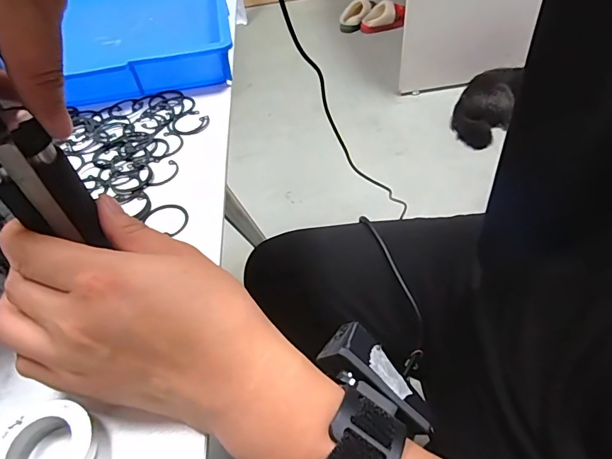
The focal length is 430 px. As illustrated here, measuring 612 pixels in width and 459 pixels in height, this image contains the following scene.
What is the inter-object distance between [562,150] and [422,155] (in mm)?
1238

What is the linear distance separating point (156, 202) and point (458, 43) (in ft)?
4.813

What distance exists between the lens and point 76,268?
0.198 metres

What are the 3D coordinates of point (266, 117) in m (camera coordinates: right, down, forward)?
(-0.145, -0.417, 1.612)

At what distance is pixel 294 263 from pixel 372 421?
37.2 centimetres

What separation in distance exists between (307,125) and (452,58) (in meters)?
0.571

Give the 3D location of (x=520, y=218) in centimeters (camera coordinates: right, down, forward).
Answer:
(14.2, -0.7, 28.5)

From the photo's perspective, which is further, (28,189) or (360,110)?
(360,110)

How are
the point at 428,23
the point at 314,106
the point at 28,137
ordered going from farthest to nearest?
the point at 314,106 > the point at 428,23 > the point at 28,137

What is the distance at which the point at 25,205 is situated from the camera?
0.211 metres

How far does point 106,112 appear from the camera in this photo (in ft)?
1.441

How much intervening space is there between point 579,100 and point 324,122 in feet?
4.453

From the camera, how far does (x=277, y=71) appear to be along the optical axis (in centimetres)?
183.7

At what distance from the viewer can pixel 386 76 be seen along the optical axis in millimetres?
1724

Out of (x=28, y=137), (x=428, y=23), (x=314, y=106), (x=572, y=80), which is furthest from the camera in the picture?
(x=314, y=106)

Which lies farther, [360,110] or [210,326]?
[360,110]

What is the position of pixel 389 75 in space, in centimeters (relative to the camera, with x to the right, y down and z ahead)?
(33.6, -61.5, 172.9)

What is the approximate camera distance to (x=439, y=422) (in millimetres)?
366

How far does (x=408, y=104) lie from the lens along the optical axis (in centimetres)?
162.2

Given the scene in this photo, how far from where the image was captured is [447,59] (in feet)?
5.068

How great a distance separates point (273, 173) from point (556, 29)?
4.052 ft

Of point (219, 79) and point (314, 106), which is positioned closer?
point (219, 79)

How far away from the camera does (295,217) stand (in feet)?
4.345
